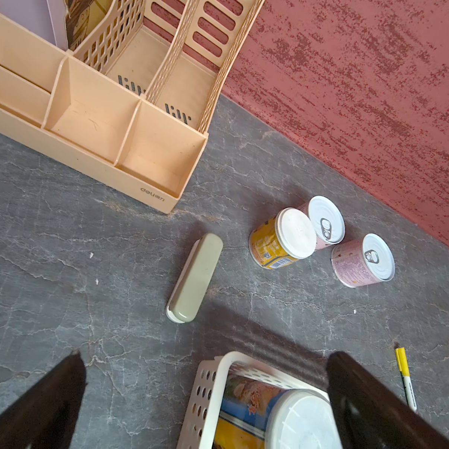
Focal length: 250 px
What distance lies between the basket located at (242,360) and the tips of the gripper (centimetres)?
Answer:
About 15.6 cm.
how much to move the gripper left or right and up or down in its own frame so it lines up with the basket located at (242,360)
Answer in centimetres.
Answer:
To center the basket located at (242,360) on the tool axis, the gripper moves 3.3 cm right and 12.3 cm down.
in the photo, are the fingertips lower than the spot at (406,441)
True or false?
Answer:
False.
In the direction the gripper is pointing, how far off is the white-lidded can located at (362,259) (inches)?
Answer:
Around 10.7 in forward.
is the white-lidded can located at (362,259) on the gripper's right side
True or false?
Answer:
True
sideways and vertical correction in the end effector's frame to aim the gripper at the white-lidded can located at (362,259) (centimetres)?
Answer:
The gripper should go 25.0 cm right and 14.3 cm down.
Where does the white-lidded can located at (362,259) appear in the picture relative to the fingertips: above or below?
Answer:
In the picture, the white-lidded can located at (362,259) is above the fingertips.
